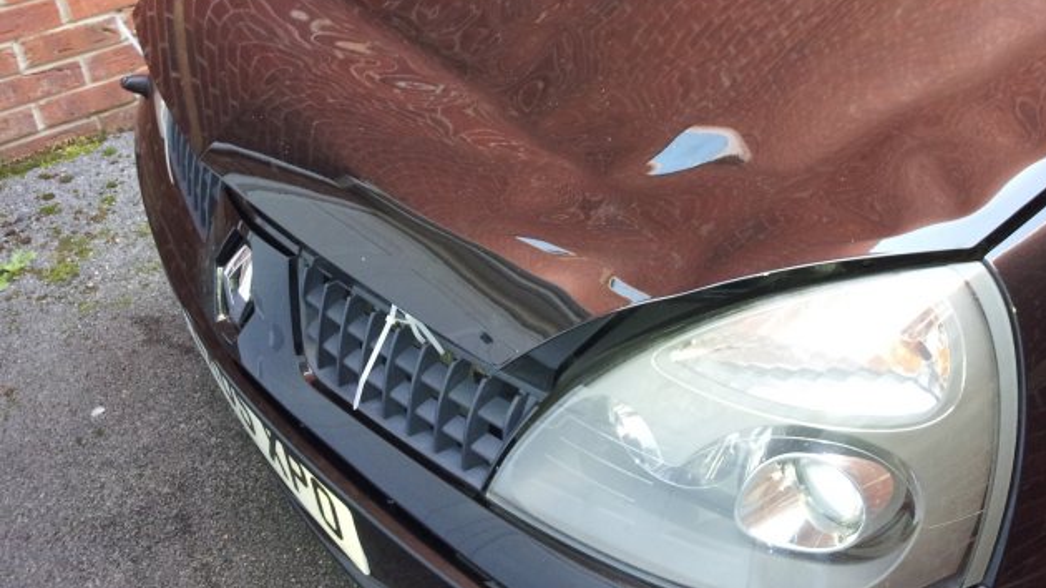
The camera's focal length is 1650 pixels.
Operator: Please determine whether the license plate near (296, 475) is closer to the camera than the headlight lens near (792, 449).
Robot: no
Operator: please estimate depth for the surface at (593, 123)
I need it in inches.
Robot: about 60.6 in
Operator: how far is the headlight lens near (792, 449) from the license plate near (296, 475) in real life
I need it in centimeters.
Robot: about 54.7 cm
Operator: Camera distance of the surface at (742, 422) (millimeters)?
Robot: about 1357 mm
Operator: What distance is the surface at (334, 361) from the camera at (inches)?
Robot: about 62.2 in
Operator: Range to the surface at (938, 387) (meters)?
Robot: about 1.325 m
